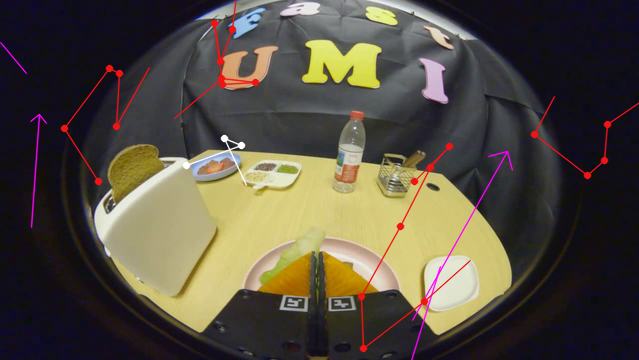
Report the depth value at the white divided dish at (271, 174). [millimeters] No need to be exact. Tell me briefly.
It's roughly 462 mm from the lens.

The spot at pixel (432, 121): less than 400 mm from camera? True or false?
false

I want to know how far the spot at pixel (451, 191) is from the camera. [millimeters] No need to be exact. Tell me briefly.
Estimated at 481 mm.

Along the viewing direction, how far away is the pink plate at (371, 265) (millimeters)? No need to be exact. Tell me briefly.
Its depth is about 205 mm.

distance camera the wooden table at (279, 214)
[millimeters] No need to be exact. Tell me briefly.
326 mm, roughly.

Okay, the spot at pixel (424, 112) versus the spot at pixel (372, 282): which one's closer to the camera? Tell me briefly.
The spot at pixel (372, 282).

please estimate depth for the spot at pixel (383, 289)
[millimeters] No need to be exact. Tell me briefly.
The spot at pixel (383, 289) sits about 166 mm away.

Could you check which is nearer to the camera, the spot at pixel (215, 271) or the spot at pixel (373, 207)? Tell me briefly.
The spot at pixel (215, 271) is the nearer one.

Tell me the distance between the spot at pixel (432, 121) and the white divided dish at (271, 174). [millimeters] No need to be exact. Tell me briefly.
Around 810 mm.

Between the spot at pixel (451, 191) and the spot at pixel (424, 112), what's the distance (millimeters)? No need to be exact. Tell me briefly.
~468 mm

